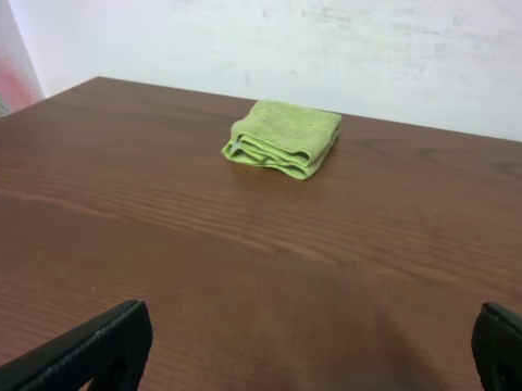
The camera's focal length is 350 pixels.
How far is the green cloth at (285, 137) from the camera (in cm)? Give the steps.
True size ~ 13.0 cm
Opposite edges: (234, 124), (328, 149)
Size in pixels = sqrt((328 - 234)**2 + (149 - 124)**2) = 97 px
Distance = focal length * true size / size in pixels = 350 * 13.0 / 97 = 46.9 cm
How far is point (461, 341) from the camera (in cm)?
27.2
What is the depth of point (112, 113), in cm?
55.5
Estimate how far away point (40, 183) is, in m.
0.397
